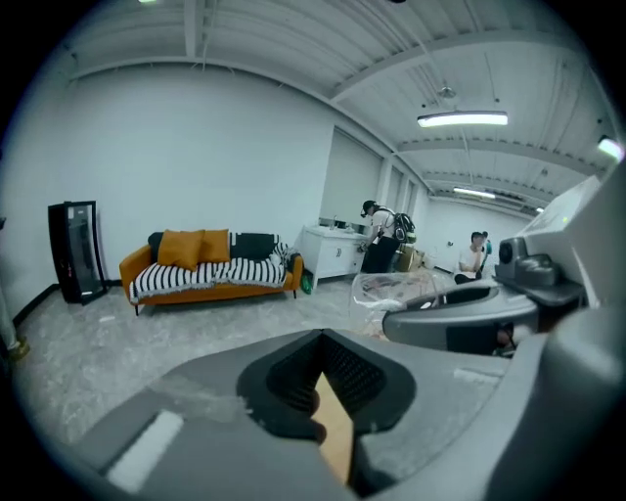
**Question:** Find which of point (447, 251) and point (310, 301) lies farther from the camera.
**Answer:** Checking point (447, 251) against point (310, 301), the farther from the camera turns out to be point (447, 251).

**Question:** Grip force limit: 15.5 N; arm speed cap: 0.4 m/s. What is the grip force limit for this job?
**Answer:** The grip force limit is 15.5 N.

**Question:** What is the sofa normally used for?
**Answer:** It is normally used for sitting or lounging on.

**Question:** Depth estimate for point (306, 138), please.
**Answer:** Point (306, 138) sits 1.69 meters from the camera.

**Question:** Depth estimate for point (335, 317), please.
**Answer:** Relative to the camera, point (335, 317) sits at a depth of 1.40 meters.

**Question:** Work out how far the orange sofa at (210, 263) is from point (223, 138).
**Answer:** The orange sofa at (210, 263) and point (223, 138) are 1.34 meters apart.

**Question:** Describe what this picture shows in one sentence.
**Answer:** A wide-angle view past a gripper's dark jaws shows a room with white walls, an orange sofa with a striped cover, a white cabinet, and people in the background.

